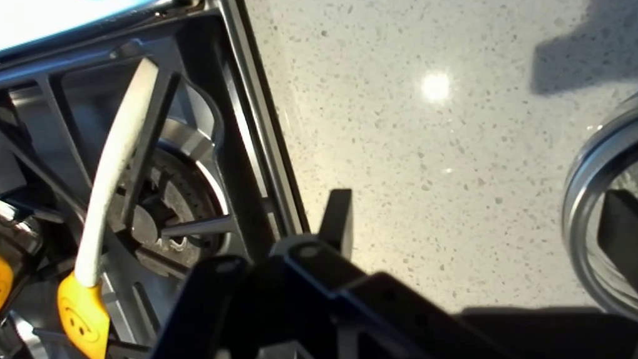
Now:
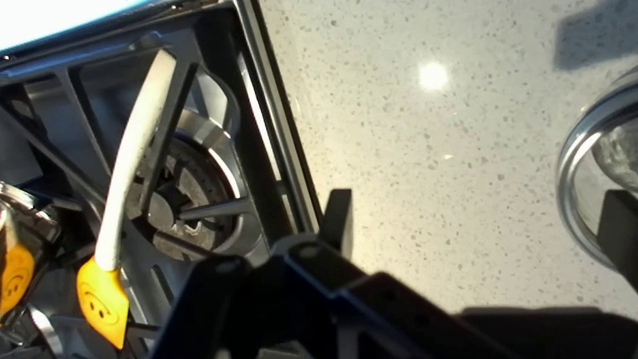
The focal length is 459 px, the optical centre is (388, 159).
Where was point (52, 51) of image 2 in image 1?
[35, 57]
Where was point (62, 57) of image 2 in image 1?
[43, 64]
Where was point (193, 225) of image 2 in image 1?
[179, 241]
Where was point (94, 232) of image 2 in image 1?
[77, 244]
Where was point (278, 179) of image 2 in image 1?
[265, 196]
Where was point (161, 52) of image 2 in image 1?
[144, 61]
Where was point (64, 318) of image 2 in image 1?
[45, 333]
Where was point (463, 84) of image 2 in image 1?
[459, 100]
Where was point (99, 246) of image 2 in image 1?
[78, 260]
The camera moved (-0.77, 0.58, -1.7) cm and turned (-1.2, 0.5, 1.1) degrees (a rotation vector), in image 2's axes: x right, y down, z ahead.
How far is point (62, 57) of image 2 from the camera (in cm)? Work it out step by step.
Same point in image 1: (43, 64)
Lens distortion: small
Corrected for the turn = (43, 64) rotated by (1.2, -0.5, -1.1) degrees = (33, 60)
Disparity in x = 33 - 62 = -29 px
Pixels from centre = 33 - 388 = -355 px
Depth = (focal length · move right - pixels from centre · move ahead) / disparity = (459 · (-0.77) - (-355) · (-1.7)) / (-29) = (-353.43 - 603.5) / (-29) = -956.93 / (-29) = 33.0 cm
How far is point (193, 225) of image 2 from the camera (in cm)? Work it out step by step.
Same point in image 1: (179, 241)
Lens distortion: small
Corrected for the turn = (179, 241) rotated by (1.2, -0.5, -1.1) degrees = (176, 235)
Disparity in x = 176 - 193 = -17 px
Pixels from centre = 176 - 388 = -212 px
Depth = (focal length · move right - pixels from centre · move ahead) / disparity = (459 · (-0.77) - (-212) · (-1.7)) / (-17) = (-353.43 - 360.4) / (-17) = -713.83 / (-17) = 42.0 cm
